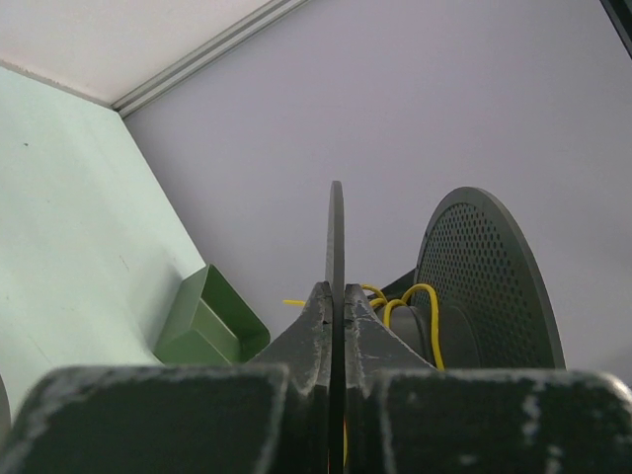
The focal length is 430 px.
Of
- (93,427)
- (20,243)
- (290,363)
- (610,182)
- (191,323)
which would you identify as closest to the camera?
(93,427)

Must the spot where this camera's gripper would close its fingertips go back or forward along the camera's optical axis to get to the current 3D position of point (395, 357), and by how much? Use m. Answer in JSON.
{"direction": "back", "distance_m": 0.068}

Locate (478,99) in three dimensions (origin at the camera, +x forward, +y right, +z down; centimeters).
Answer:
(83.0, 32.7, -27.7)

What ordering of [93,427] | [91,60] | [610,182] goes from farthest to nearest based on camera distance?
[610,182]
[91,60]
[93,427]

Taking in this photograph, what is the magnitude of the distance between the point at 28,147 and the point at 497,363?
2.046 ft

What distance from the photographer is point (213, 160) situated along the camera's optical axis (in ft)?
2.987

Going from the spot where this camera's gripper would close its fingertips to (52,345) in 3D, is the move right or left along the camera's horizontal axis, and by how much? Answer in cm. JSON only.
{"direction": "left", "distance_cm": 26.8}

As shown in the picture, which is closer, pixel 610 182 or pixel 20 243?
pixel 20 243

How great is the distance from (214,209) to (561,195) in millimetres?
713

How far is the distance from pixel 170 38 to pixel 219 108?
0.157 meters

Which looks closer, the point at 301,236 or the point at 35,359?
the point at 35,359

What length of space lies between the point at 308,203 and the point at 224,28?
387 millimetres

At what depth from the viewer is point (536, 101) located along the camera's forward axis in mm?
814

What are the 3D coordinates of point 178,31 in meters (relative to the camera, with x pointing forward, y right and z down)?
(0.788, -0.249, -0.375)

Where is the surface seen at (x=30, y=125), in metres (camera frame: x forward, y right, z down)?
(0.595, -0.383, -0.150)

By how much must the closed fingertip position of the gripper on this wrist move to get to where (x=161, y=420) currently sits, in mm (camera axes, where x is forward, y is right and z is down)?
(-117, -21, -6)

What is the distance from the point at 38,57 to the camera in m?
0.677

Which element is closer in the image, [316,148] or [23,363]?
[23,363]

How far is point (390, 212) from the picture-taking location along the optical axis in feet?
2.851

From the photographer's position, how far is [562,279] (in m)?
0.828

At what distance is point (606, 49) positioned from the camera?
78.8 centimetres

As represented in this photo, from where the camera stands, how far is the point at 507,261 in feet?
0.470

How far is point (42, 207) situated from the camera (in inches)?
20.90

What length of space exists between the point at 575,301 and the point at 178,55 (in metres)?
0.941

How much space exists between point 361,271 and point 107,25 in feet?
2.027

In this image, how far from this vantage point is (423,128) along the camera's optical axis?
2.788ft

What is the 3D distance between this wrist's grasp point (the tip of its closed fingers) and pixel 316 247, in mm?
745
